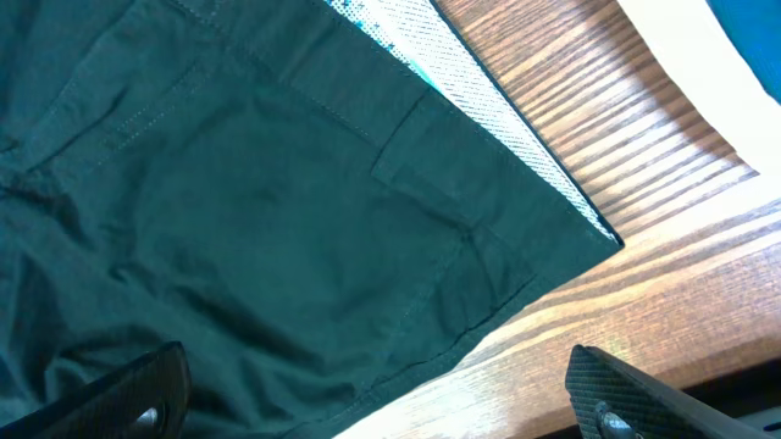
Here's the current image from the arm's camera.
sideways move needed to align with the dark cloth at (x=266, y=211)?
left 6.7 cm
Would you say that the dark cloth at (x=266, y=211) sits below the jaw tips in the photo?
no
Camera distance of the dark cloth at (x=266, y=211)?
21.8 cm
